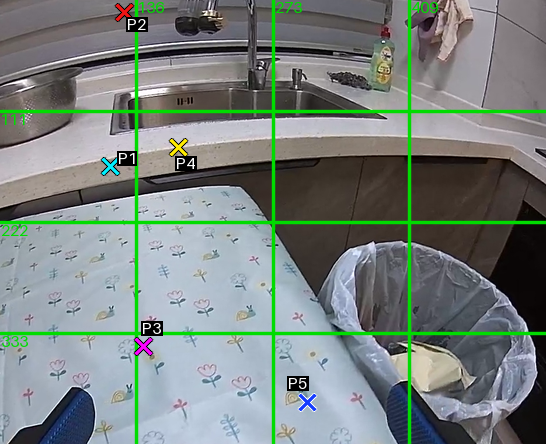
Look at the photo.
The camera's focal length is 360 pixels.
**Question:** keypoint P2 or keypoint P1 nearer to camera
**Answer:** keypoint P1

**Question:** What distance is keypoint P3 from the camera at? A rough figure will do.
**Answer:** 29cm

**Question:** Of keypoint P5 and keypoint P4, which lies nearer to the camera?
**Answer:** keypoint P5

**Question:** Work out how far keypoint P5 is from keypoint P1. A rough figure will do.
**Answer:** 42cm

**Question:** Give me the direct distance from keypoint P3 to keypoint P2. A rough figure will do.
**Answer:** 99cm

